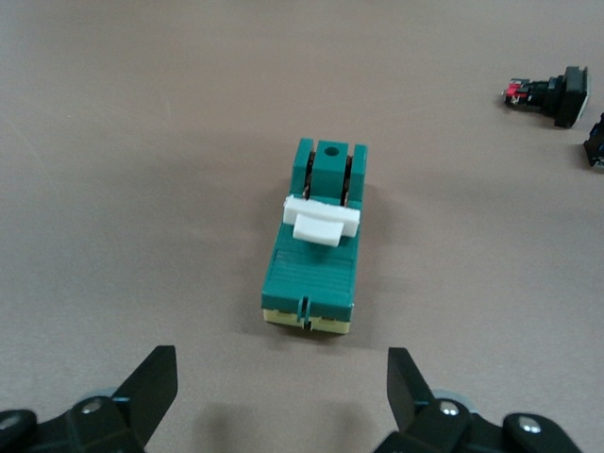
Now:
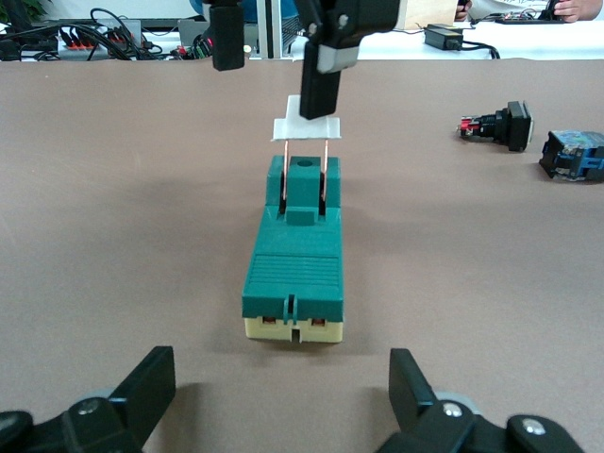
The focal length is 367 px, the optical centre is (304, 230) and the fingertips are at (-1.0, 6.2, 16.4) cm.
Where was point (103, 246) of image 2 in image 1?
[134, 211]
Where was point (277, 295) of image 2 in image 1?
[293, 296]
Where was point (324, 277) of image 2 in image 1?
[337, 281]
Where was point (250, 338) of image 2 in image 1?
[267, 321]
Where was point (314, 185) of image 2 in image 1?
[338, 178]
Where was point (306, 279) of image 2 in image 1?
[320, 281]
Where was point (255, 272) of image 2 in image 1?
[274, 268]
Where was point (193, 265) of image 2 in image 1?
[220, 240]
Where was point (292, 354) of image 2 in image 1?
[303, 341]
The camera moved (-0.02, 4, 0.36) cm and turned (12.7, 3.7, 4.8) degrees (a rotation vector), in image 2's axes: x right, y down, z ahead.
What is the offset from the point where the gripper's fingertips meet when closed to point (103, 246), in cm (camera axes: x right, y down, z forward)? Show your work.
Same point in image 1: (134, 211)
Lens distortion: small
Without the rotation = (134, 211) rotated by (-12.7, -3.7, -4.8) degrees = (103, 310)
Shift in y = 310 − 246 = 64 px
Pixels from centre = 310 − 230 = 80 px
Depth = (focal length × move down − pixels from centre × move ahead) / shift = (367 × 4 − 80 × 0.36) / 64 = (1468 − 28.8) / 64 = 1439.2 / 64 = 22.5 cm
Right of the camera ≈ -12.5 cm
Down from the camera ≈ 1.0 cm
From the fingertips = (right, down, depth) − fingertips = (-12.5, 1.0, 22.5) − (-1.0, 6.2, 16.4) = (-11.5, -5.2, 6.1) cm
Between the fingers? no
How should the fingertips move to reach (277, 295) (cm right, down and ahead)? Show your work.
Same point in image 1: (293, 296)
Lens distortion: small
Without the rotation = (293, 296) rotated by (-12.7, -3.7, -4.8) degrees = (277, 387)
Shift in y = 387 − 295 = 92 px
Pixels from centre = 387 − 230 = 157 px
Depth = (focal length × move down − pixels from centre × move ahead) / shift = (367 × 4 − 157 × 0.36) / 92 = (1468 − 56.52) / 92 = 1411.48 / 92 = 15.3 cm
Right of the camera = (x − centre x) × depth / focal length = (277 − 304) × 15.3 / 367 = -1.1 cm
Down from the camera = (y − centre y) × depth / focal length = (295 − 230) × 15.3 / 367 = 2.7 cm
From the fingertips = (right, down, depth) − fingertips = (-1.1, 2.7, 15.3) − (-1.0, 6.2, 16.4) = (-0.1, -3.5, -1.1) cm
Between the fingers? no
